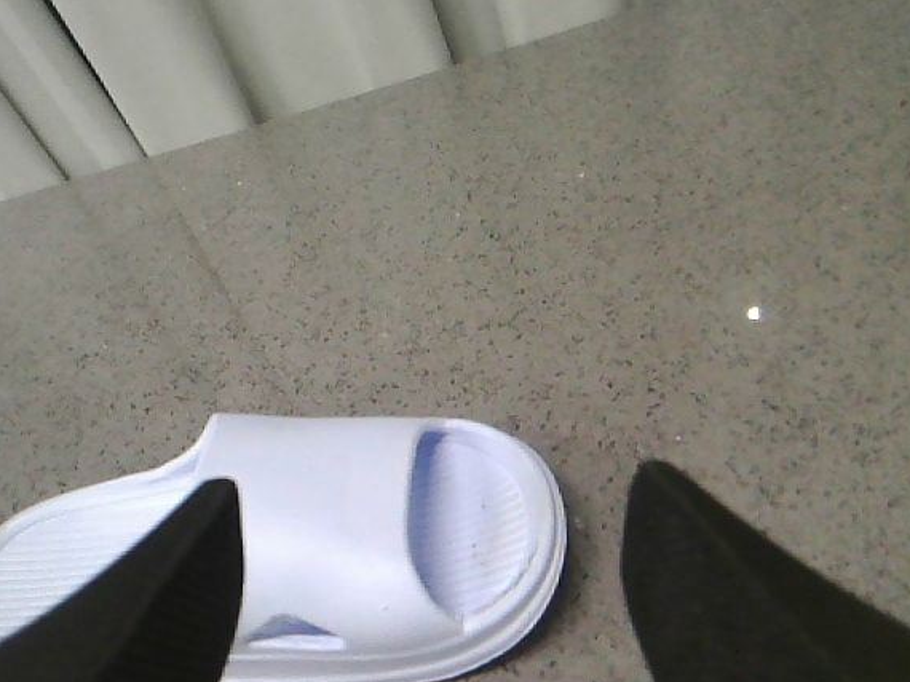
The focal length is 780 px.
How should I move — left/right, up/down — so the gripper aims at the slipper at x=406, y=539, in mm?

left: 8 mm, then down: 83 mm

In gripper-forward terms, how far away is the slipper at x=406, y=539 from the tips, in mm?

109 mm

